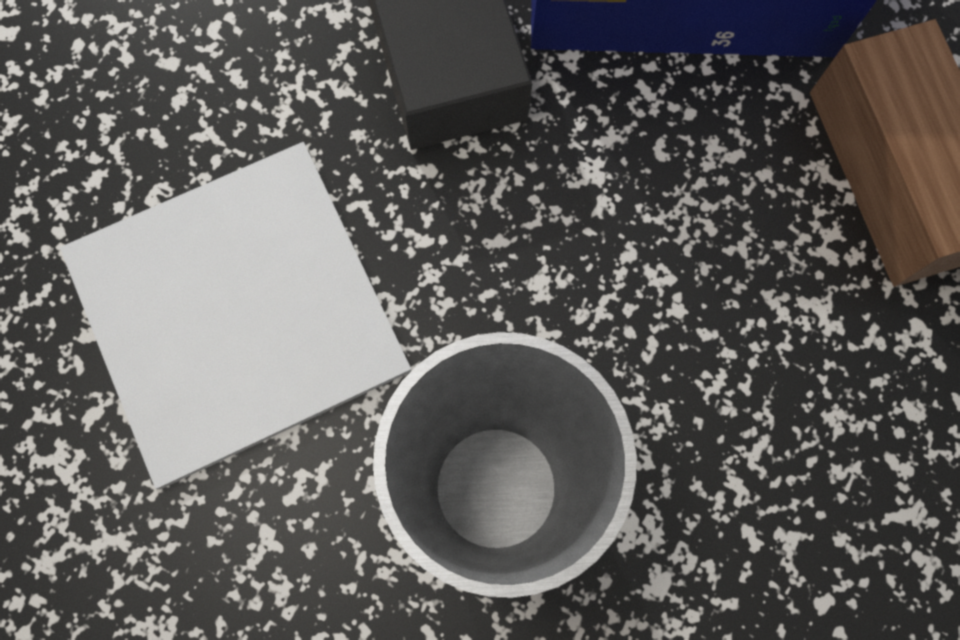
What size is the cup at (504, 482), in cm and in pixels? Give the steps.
Physical size ≈ 6.9 cm
Edges: (504, 333), (504, 596)
Size in pixels = 596 − 333 = 263 px
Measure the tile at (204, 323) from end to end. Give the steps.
Physical size ≈ 10.2 cm
Edges: (108, 369), (355, 253)
Size in pixels = √((355 − 108)² + (369 − 253)²) = 273 px
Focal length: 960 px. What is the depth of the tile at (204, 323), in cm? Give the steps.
Distance = focal length × physical size / size in pixels = 960 × 10.2 / 273 = 35.9 cm
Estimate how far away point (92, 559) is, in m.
0.348
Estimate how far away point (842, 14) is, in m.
0.367
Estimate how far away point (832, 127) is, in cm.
38.5
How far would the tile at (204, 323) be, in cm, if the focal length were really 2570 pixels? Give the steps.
Distance = focal length × physical size / size in pixels = 2570 × 10.2 / 273 = 96.0 cm
